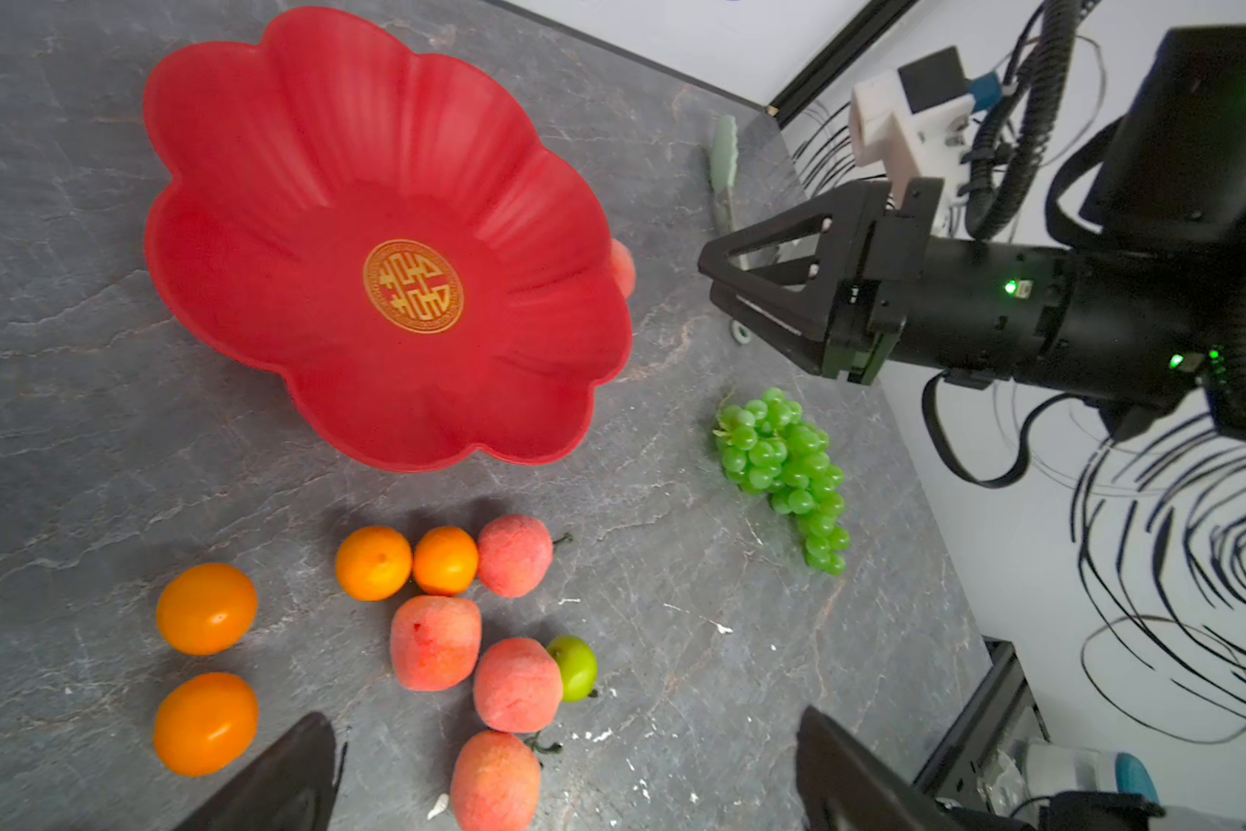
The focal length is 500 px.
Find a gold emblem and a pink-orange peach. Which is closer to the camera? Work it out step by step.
Gold emblem: pixel (412, 282), depth ≈ 30.2 cm
Pink-orange peach: pixel (437, 626), depth ≈ 22.2 cm
Compare the depths: 22.2 < 30.2
Closer to the camera: pink-orange peach
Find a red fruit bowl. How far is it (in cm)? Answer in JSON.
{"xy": [378, 242], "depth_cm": 29.7}
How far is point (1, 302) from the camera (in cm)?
20.1
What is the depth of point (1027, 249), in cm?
21.8
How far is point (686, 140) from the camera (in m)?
0.536
